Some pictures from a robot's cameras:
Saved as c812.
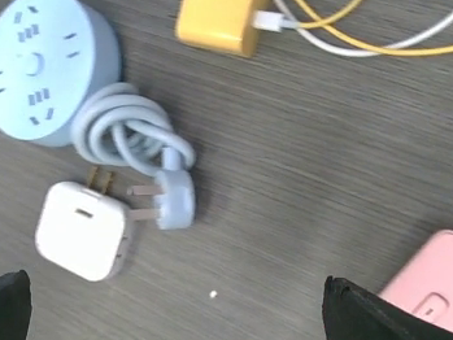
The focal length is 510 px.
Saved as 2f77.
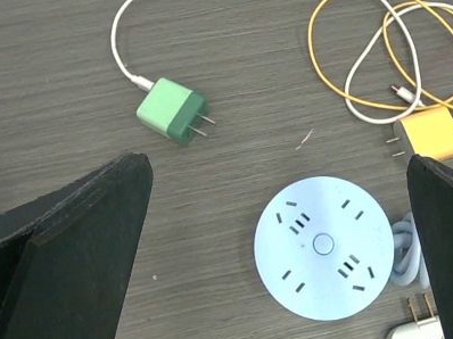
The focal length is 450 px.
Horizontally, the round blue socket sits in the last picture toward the right.
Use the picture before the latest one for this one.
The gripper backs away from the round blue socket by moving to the right.
